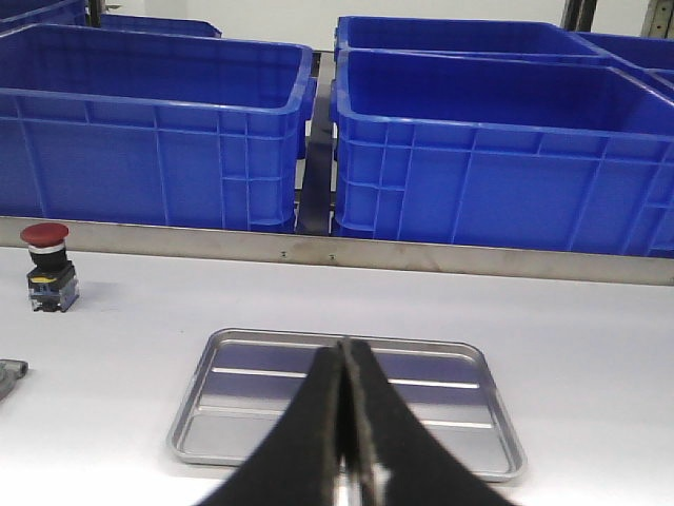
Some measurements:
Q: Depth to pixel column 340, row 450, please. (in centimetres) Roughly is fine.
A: about 9 cm
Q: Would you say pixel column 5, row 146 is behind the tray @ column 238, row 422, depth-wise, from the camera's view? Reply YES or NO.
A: YES
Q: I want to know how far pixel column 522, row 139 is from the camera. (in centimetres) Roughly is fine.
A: about 50 cm
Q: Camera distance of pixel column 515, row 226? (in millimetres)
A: about 544 mm
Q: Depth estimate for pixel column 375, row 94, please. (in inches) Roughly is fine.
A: about 29 in
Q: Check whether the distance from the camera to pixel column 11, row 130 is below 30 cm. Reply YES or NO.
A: NO
